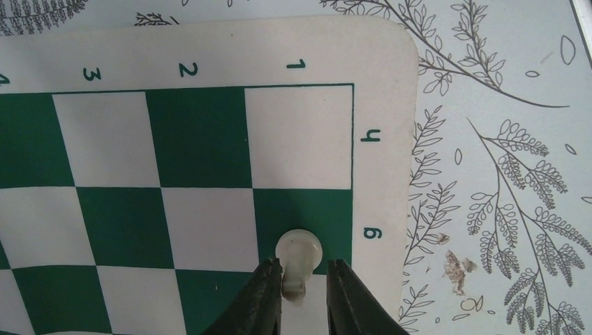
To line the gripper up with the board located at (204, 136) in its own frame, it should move 3.7 cm left and 3.4 cm up.
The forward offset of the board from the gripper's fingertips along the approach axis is 3.4 cm.
